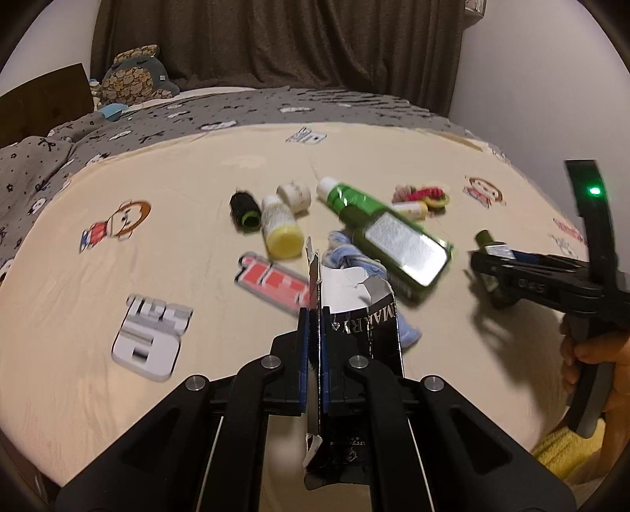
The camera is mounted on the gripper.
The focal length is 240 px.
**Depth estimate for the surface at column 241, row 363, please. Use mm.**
142 mm

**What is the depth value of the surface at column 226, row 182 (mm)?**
303 mm

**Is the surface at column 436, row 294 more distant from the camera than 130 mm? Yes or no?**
Yes

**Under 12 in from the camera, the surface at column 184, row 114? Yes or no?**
No

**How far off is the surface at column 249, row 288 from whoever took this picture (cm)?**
18.5 cm

